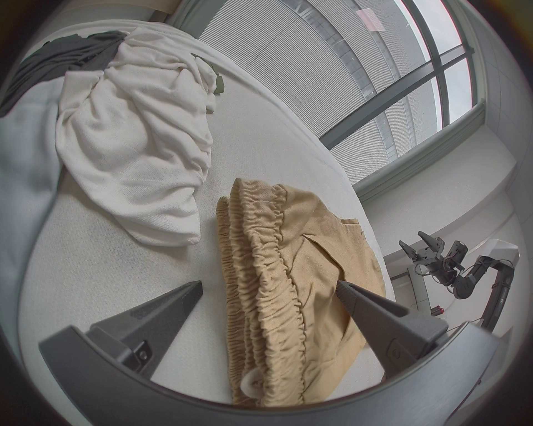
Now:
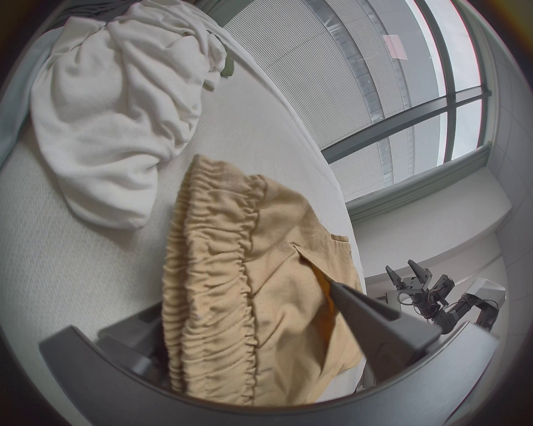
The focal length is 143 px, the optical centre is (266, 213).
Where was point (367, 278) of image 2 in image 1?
[386, 256]
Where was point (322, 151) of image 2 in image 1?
[321, 138]
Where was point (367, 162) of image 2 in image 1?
[367, 140]
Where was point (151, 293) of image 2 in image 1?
[212, 287]
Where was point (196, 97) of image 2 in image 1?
[205, 126]
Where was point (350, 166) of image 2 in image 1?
[351, 147]
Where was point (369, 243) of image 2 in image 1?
[381, 220]
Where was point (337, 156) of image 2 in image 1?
[337, 140]
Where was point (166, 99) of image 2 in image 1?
[187, 137]
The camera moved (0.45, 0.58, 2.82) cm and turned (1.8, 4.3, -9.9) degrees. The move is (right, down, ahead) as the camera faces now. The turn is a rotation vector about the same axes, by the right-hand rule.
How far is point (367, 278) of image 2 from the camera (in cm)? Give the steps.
In image 1: (386, 256)
Lens distortion: too large to triangulate
Estimated depth: about 149.9 cm
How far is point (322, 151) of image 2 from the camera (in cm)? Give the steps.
In image 1: (321, 138)
Lens distortion: too large to triangulate
Estimated depth: about 128.8 cm
